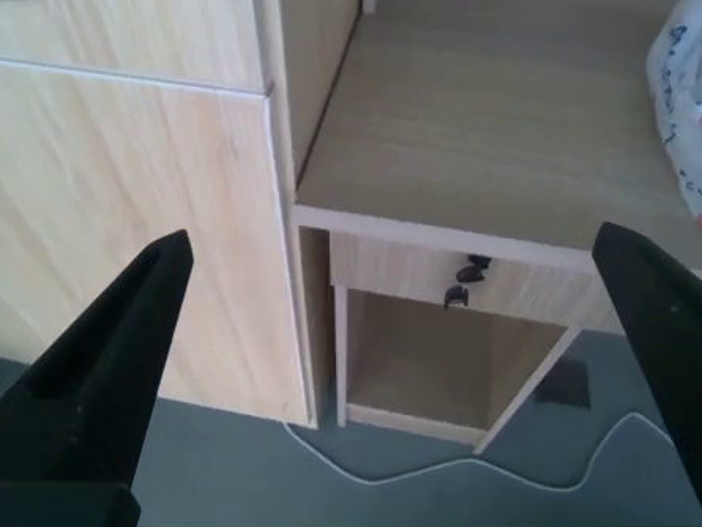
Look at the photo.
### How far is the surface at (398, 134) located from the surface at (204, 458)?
About 30.6 in

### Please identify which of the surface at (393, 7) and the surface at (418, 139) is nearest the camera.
The surface at (418, 139)

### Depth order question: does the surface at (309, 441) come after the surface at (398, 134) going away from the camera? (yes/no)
Yes

